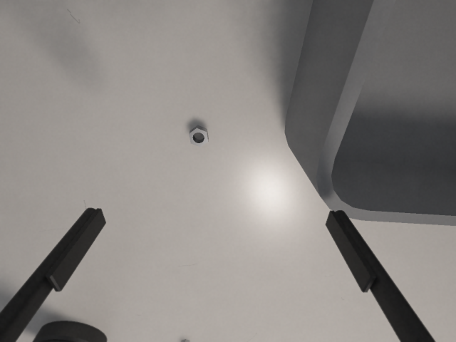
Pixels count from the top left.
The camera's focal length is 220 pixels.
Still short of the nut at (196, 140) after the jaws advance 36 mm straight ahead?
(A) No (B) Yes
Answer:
(B)
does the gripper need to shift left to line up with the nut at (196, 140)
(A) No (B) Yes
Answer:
(B)
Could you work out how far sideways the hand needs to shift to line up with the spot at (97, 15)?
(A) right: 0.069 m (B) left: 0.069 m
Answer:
(B)
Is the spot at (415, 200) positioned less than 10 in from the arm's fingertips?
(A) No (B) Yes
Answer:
(B)
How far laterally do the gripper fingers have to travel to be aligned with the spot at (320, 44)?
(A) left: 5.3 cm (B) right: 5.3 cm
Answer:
(B)
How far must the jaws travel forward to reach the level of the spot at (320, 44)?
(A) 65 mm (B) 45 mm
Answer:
(B)
